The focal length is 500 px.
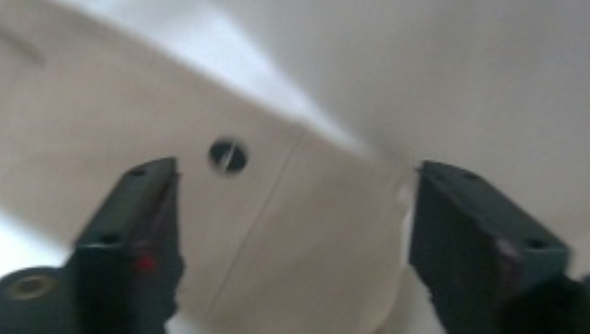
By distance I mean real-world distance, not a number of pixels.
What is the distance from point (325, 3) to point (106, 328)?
0.524ft

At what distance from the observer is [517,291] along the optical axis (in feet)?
0.25

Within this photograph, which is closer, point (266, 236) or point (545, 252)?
point (545, 252)

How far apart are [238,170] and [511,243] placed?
0.409 ft

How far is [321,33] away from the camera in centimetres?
20.9

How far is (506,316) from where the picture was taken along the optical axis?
0.253ft

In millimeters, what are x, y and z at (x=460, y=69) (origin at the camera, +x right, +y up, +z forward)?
(54, 32, 168)

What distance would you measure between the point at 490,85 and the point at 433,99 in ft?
0.08

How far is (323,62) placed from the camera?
0.711 ft

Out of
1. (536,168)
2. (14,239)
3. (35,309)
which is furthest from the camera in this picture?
(14,239)

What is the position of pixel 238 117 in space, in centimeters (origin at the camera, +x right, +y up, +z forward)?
(-2.3, 2.0, 20.3)

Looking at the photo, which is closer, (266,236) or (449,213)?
(449,213)

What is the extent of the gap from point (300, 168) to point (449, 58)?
6.5 centimetres

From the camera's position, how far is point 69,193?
17.6cm

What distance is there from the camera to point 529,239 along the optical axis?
78 mm

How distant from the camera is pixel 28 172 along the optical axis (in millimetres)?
178

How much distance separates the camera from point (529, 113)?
0.518 feet

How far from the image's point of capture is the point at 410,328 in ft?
0.62

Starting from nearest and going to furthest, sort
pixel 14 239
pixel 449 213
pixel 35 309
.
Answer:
pixel 35 309, pixel 449 213, pixel 14 239

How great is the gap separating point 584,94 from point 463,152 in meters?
0.05

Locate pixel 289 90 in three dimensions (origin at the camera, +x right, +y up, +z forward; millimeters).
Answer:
(-3, 36, 237)

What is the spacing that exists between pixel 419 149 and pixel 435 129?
0.046 ft

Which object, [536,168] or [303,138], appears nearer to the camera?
[536,168]
